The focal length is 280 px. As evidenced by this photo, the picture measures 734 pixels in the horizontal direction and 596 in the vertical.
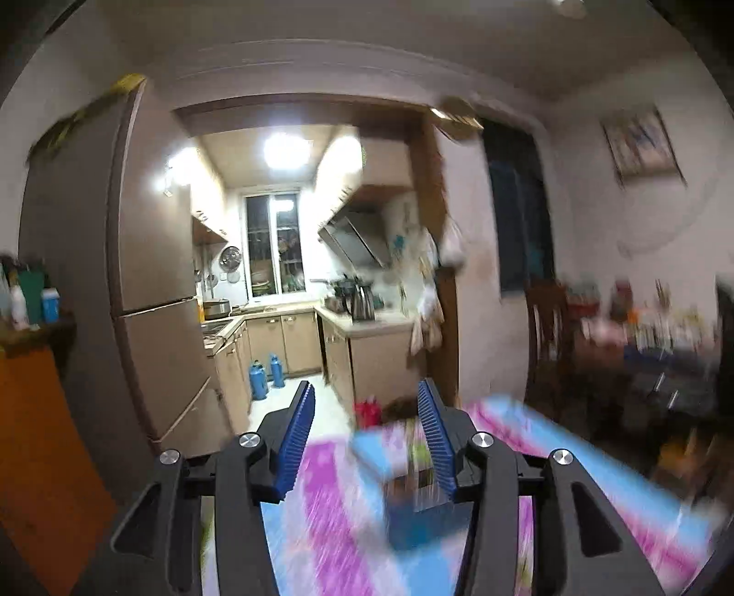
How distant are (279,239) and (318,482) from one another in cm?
337.6

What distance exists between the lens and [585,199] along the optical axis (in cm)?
167.5

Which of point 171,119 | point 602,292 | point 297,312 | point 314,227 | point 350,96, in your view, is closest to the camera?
point 171,119

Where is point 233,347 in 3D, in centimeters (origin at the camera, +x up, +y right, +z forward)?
(-27.3, -102.8, 201.9)

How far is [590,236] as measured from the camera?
171.9 centimetres

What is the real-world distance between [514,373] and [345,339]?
4.045 feet

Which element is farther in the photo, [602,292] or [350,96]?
[602,292]

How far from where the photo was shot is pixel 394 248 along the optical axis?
226.2cm

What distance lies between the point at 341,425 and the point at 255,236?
2.551 metres

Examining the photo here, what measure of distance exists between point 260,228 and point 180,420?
120.98 inches

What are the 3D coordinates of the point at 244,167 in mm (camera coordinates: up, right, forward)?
(1524, -1278, 2491)

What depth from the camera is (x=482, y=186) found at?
5.150ft

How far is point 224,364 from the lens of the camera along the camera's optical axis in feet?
5.435

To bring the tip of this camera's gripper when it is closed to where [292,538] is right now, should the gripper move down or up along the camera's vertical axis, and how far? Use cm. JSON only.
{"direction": "down", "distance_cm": 34.2}

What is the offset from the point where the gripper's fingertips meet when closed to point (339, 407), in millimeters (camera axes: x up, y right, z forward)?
(-802, -234, 2240)

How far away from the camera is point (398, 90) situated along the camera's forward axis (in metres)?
1.317

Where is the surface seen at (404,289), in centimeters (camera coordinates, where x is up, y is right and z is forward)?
(17.8, 30.0, 216.8)

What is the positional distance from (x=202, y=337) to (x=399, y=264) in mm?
1568

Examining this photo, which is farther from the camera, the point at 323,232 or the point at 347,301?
the point at 323,232

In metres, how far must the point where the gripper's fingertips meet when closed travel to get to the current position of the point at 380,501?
0.440

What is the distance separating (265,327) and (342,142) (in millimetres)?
2043

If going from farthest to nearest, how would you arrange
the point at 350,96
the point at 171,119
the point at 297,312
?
the point at 297,312 > the point at 350,96 > the point at 171,119

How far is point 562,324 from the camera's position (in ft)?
5.809

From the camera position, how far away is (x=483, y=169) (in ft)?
5.132

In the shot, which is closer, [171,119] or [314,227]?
[171,119]

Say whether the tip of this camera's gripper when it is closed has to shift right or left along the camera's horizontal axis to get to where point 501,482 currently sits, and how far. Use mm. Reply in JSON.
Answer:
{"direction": "right", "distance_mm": 35}

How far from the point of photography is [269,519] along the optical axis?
38.9cm
